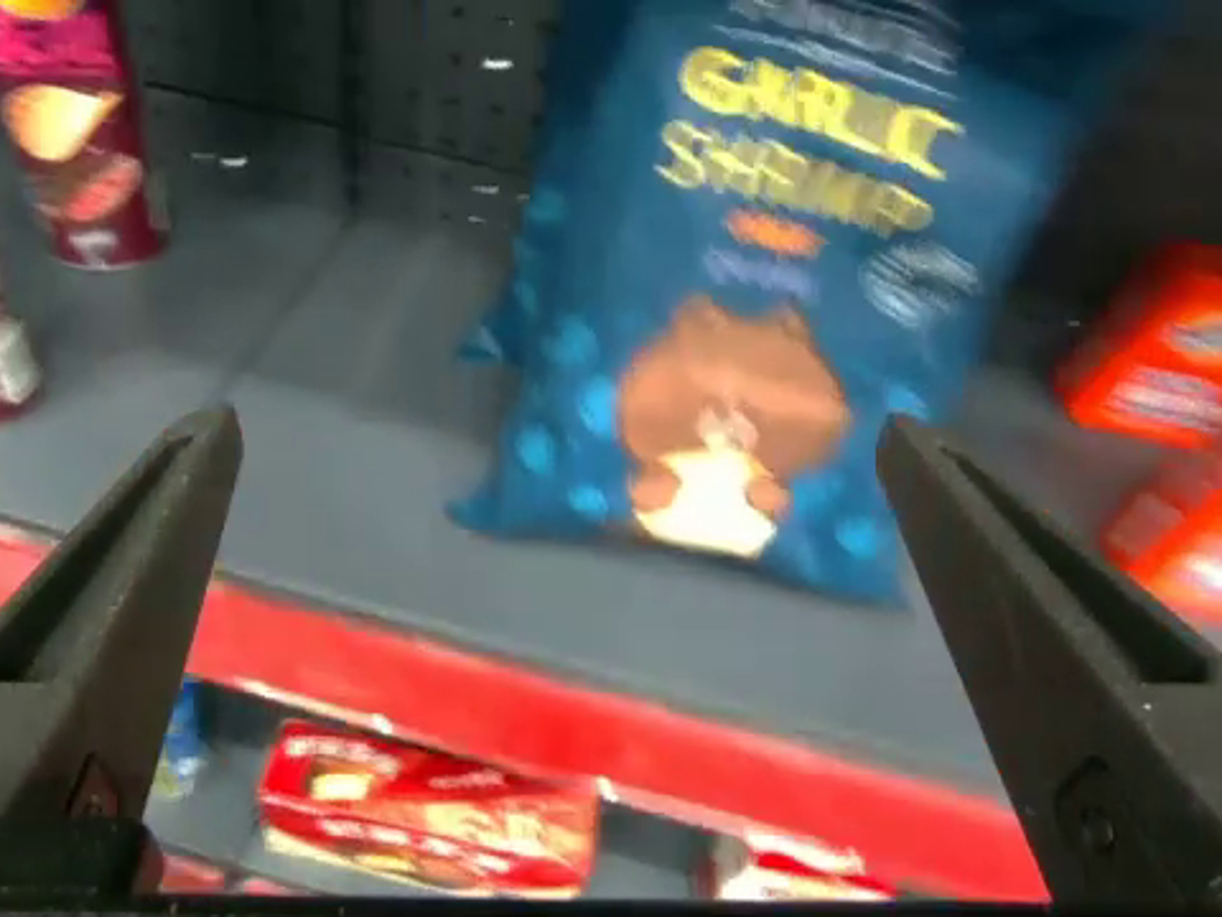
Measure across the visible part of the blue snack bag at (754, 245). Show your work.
Real size ≈ 16.7 cm
Opposite edges: (570, 182), (982, 323)
Apparent size = √((982 - 570)² + (323 - 182)²) = 435 px
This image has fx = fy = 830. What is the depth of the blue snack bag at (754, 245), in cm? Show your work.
Distance from the camera = focal length · real size / apparent size = 830 · 16.7 / 435 = 31.9 cm
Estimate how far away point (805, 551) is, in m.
0.336
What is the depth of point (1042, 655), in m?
0.086
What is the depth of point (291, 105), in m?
0.518
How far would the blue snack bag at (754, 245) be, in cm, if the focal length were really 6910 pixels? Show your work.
Distance from the camera = focal length · real size / apparent size = 6910 · 16.7 / 435 = 265.3 cm
